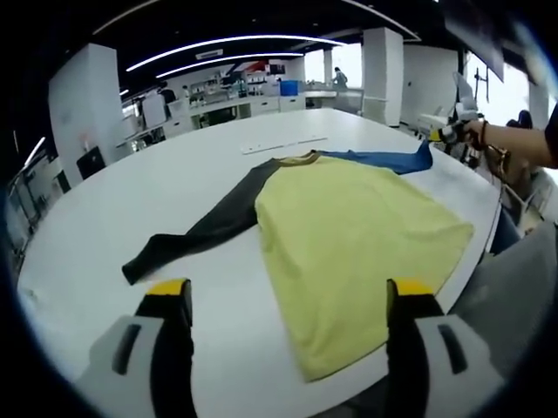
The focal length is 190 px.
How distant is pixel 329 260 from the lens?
223mm

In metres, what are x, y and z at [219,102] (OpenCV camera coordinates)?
(-1.217, -1.828, 2.774)

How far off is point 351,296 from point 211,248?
20.2 cm

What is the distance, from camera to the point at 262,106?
220.6cm

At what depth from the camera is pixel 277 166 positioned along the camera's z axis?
432mm

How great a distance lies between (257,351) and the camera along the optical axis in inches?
5.43

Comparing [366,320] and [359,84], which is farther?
[359,84]

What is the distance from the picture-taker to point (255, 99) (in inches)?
84.18

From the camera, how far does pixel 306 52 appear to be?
514.4cm

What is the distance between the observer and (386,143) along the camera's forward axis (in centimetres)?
57.6

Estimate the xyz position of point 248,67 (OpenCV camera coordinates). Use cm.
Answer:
(-134.8, -482.7, 506.9)

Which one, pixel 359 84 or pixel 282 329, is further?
pixel 359 84

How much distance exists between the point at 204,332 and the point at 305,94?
10.003 feet

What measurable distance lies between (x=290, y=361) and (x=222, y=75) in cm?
702.5

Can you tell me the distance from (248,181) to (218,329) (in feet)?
0.96

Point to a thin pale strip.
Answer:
[283,141]

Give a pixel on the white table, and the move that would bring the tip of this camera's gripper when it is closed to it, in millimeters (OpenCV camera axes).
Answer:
(157, 187), offset (-356, -96, 291)

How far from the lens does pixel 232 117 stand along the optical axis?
300.9 centimetres

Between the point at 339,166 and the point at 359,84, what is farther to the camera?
the point at 359,84
